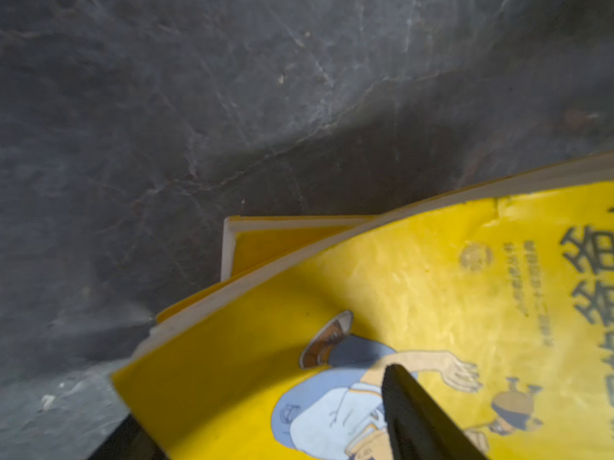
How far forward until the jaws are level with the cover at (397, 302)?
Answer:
1.1 centimeters
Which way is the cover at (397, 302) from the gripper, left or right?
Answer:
Right
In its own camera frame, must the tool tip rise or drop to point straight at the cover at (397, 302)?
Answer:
Up
